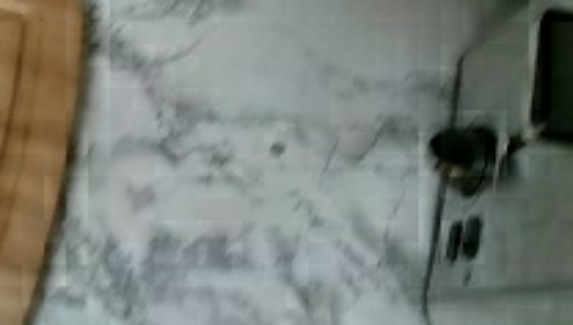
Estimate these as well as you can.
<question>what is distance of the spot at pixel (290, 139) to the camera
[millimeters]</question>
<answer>385 millimeters</answer>
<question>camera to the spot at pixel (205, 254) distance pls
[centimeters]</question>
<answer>36.7 centimeters</answer>
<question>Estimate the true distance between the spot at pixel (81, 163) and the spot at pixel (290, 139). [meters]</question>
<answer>0.094 meters</answer>
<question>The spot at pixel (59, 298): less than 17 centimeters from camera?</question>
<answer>No</answer>
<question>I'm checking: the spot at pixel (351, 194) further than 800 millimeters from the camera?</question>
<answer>No</answer>
